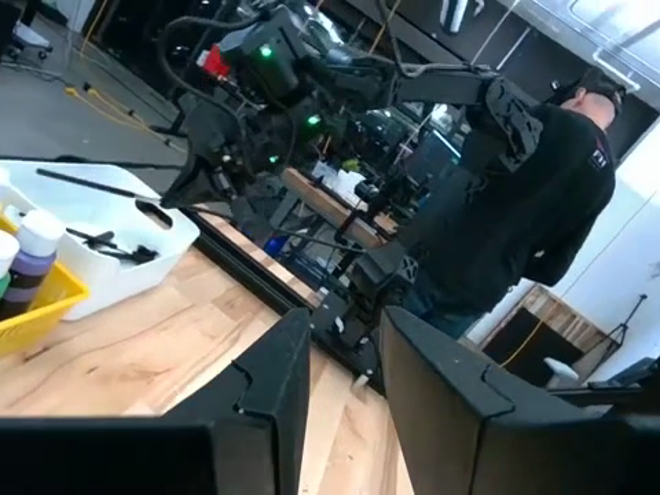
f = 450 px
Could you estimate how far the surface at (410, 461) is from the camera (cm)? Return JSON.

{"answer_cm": 9}

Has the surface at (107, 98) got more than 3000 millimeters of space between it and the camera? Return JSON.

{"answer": true}

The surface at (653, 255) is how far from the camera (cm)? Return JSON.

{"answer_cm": 408}

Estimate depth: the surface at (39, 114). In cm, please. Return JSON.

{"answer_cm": 299}

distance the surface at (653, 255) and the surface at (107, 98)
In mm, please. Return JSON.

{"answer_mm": 5313}

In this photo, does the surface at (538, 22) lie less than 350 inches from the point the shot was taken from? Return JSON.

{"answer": true}

